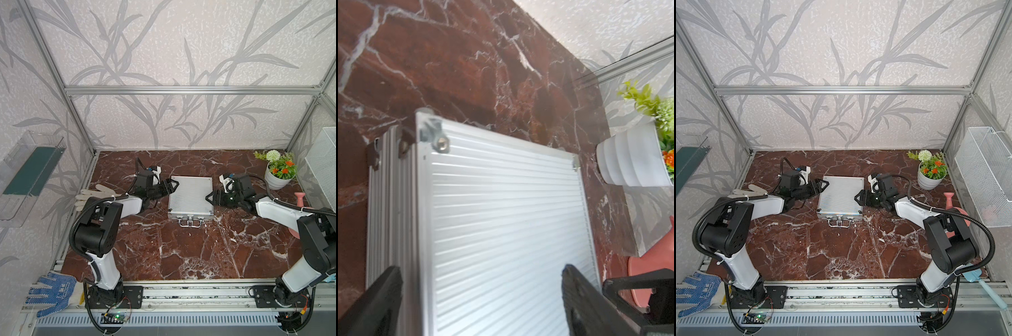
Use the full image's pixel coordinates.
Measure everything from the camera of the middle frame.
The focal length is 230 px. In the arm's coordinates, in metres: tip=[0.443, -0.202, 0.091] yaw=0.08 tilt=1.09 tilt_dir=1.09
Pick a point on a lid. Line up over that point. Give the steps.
Lid: pixel (508, 228)
Going straight down, the gripper lands at: (450, 273)
Gap right in the picture ≈ 0.045 m
Gap up in the picture ≈ 0.021 m
Picture right, in the arm's axes = (cos(yaw), sin(yaw)) = (cos(0.08), sin(0.08)) = (0.997, 0.080)
Picture up, in the arm's axes = (-sin(yaw), cos(yaw)) = (-0.080, 0.997)
Move = gap right · picture right + gap up · picture up = 0.045 · (0.997, 0.080) + 0.021 · (-0.080, 0.997) = (0.043, 0.025) m
Goal = tip + move = (0.443, -0.202) + (0.043, 0.025) = (0.486, -0.177) m
Distance to move = √(0.043² + 0.025²) = 0.050 m
Already lined up (within 0.02 m)? 0.050 ≥ 0.02, so no
